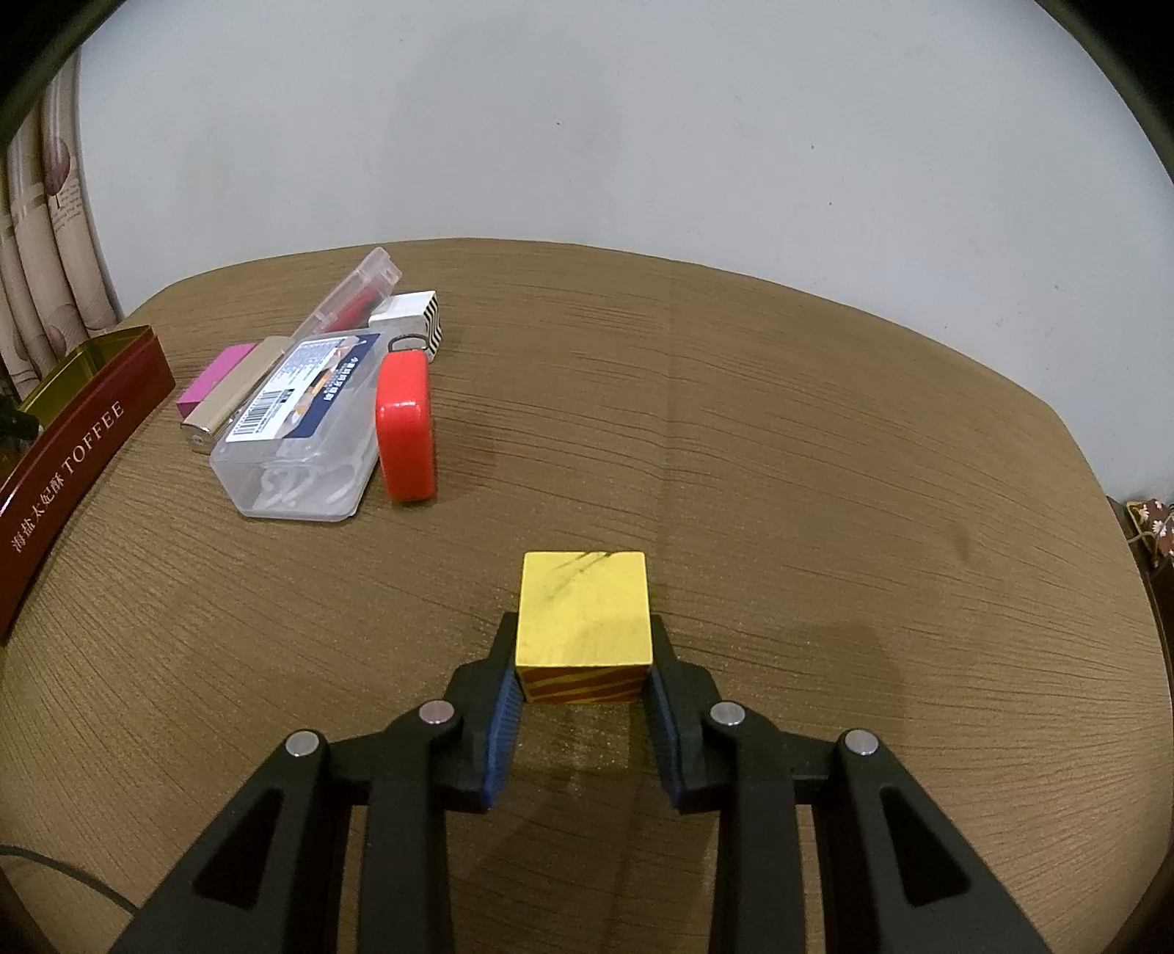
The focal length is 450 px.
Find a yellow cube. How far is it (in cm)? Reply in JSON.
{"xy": [585, 621], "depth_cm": 10.1}
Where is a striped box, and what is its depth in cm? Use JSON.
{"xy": [412, 320], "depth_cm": 20.4}
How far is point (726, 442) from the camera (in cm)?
18.9
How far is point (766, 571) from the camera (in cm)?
14.7
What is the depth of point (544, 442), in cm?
18.4
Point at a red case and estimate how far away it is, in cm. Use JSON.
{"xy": [404, 434], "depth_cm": 13.3}
